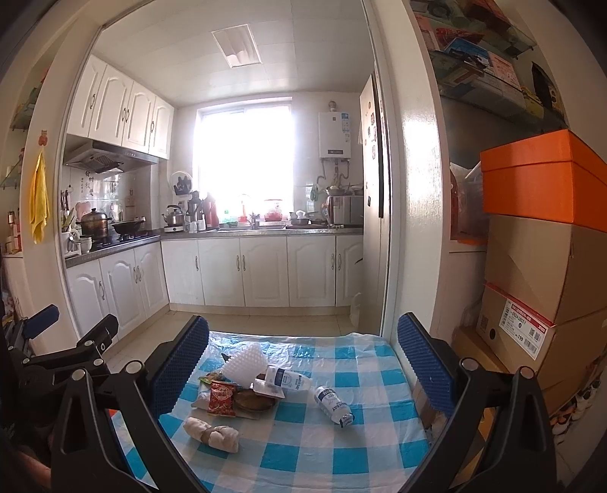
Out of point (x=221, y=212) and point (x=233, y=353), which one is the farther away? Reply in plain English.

It would be point (x=221, y=212).

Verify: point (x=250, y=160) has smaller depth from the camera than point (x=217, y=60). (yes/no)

no

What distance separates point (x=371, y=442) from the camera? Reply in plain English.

That's 0.28 m.

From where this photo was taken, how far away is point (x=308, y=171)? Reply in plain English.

Looks like 2.31 m.

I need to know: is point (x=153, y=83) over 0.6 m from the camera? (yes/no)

yes

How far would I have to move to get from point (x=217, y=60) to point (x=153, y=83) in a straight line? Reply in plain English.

It comes to 0.72 m.

